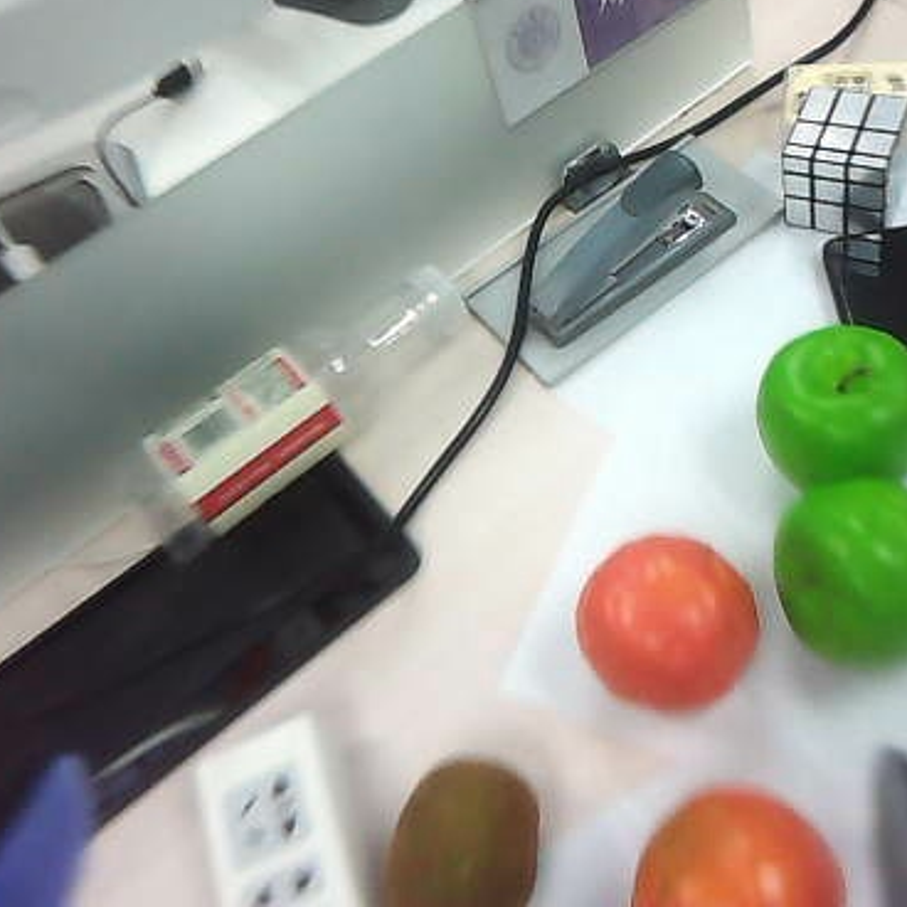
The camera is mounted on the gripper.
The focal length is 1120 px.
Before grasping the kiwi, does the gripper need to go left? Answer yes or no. Yes
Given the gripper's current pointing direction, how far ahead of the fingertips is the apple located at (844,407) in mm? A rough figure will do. About 350 millimeters
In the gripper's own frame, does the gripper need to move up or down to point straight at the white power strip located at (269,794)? Down
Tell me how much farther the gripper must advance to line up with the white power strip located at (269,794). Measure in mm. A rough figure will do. About 255 millimeters
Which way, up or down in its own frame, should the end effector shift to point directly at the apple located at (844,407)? Down
